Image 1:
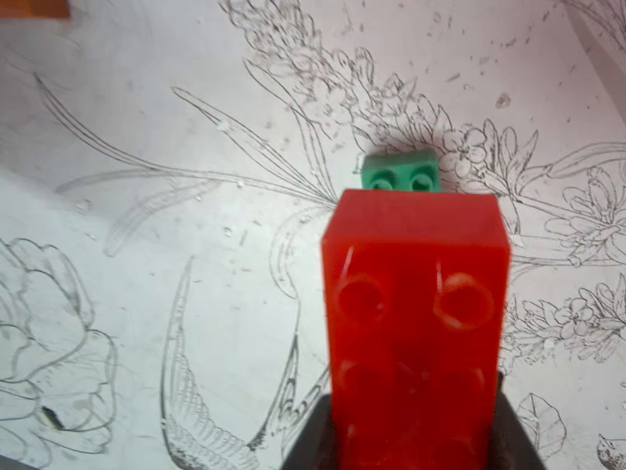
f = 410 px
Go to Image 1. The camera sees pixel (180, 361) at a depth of 24.4 cm.
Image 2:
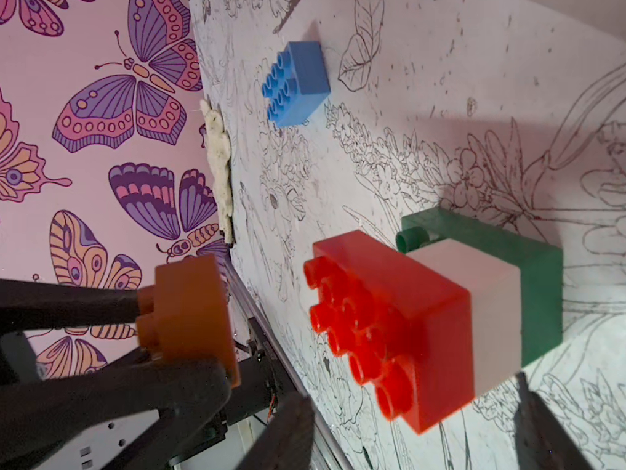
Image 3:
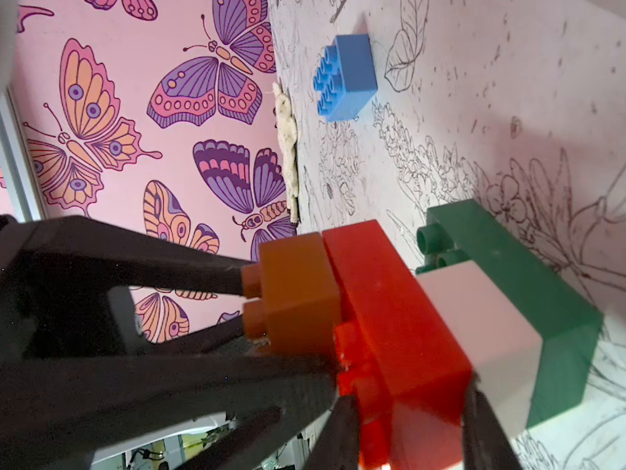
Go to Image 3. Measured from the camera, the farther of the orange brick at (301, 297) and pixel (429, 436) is the orange brick at (301, 297).
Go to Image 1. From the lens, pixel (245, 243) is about 21.0 cm away.
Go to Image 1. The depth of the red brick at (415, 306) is 7.2 cm.
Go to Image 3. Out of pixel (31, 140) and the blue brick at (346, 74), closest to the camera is the blue brick at (346, 74).
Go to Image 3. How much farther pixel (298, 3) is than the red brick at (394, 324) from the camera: 30.8 cm.
